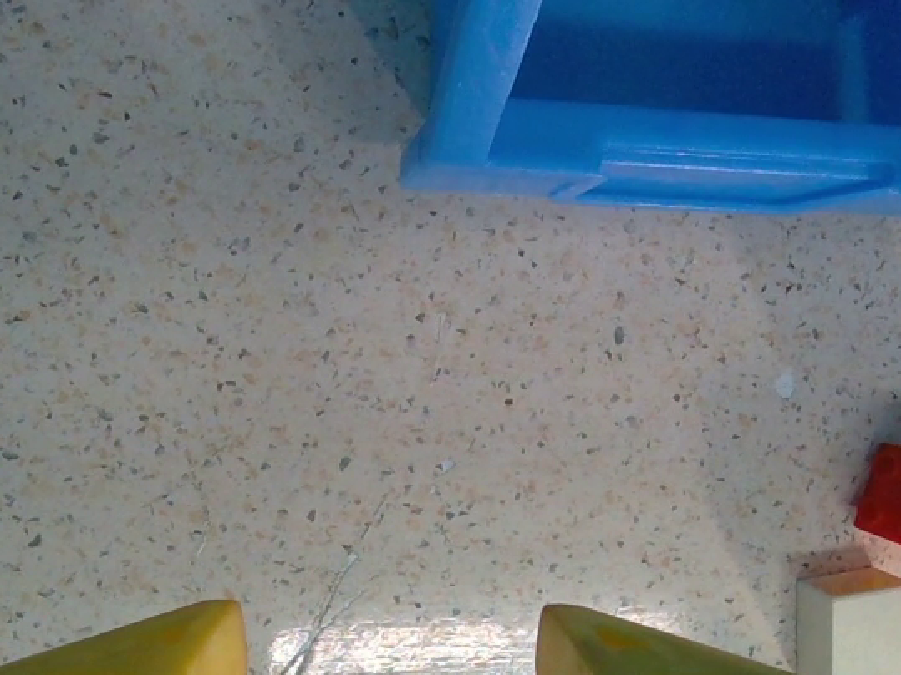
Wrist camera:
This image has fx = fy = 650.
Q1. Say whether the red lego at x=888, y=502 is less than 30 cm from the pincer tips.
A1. yes

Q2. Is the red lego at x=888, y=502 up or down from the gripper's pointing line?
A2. down

